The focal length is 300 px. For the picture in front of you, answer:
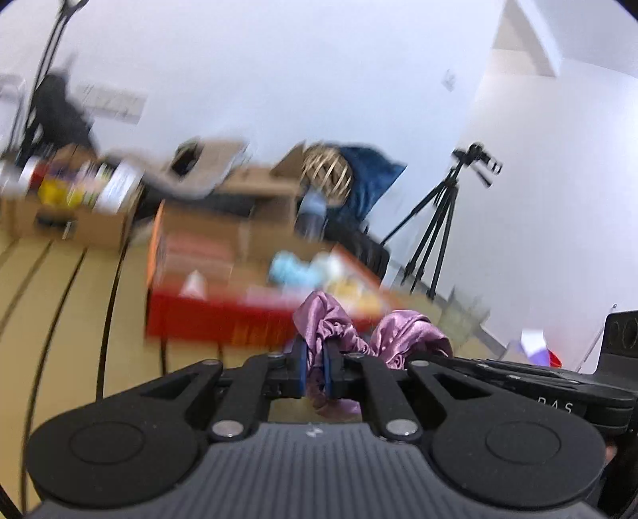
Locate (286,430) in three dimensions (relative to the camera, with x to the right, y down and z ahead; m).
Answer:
(-0.007, 0.036, 0.059)

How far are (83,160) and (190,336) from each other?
0.535 metres

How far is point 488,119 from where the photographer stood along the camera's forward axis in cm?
209.2

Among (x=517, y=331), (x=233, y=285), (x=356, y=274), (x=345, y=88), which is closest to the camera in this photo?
(x=233, y=285)

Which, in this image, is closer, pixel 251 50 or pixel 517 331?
pixel 251 50

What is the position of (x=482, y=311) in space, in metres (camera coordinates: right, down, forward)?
(0.293, 0.078, 0.463)

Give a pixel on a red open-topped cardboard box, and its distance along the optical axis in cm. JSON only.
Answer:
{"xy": [207, 319], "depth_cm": 26.1}

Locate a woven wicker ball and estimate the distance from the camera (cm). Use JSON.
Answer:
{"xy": [327, 172], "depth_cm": 94.6}

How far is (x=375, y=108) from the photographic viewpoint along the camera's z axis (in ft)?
3.521

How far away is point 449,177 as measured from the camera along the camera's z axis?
104.8cm

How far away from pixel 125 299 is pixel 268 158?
82.6 centimetres

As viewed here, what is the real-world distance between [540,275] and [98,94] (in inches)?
102.79

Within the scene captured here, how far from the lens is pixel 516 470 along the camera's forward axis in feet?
0.122

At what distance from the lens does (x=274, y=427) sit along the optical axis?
6.0cm

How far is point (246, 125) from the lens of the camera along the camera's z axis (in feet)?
2.957

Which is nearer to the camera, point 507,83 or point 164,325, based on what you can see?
point 164,325

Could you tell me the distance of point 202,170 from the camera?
22.89 inches

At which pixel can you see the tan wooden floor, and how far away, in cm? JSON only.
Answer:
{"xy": [72, 304], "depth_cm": 23.5}

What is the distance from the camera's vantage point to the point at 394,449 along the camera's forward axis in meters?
0.052

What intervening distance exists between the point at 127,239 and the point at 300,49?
2.874 ft
